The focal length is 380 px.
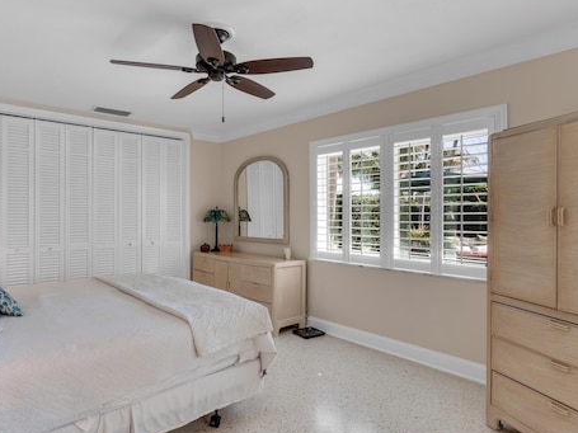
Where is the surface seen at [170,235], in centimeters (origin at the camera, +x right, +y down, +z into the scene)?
(-162, 26, 515)

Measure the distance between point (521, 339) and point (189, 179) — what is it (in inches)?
169

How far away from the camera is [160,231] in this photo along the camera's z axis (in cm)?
505

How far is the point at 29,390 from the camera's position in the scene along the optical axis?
5.40 ft

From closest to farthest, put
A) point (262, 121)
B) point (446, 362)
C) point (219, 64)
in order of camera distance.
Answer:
1. point (219, 64)
2. point (446, 362)
3. point (262, 121)

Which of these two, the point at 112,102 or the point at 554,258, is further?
the point at 112,102

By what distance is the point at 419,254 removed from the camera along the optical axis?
3376 mm

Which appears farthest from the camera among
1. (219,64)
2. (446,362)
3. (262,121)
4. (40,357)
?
(262,121)

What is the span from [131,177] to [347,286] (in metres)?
2.99

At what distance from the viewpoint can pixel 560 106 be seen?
262 cm

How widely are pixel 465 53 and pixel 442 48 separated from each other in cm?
23

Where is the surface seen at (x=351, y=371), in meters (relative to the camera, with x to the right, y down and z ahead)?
(0.52, 1.30, 3.24)

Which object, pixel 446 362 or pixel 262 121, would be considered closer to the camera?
pixel 446 362

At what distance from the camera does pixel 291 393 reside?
9.37 ft

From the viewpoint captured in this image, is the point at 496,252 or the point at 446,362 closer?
the point at 496,252

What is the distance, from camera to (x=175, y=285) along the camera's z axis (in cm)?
313

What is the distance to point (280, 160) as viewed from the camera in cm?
470

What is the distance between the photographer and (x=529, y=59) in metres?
2.74

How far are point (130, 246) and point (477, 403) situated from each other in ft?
13.2

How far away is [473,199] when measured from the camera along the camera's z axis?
9.82ft

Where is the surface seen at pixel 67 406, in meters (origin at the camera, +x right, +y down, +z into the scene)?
(-1.02, 0.88, 1.73)

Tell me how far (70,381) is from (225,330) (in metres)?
0.86

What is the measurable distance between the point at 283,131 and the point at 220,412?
10.5ft
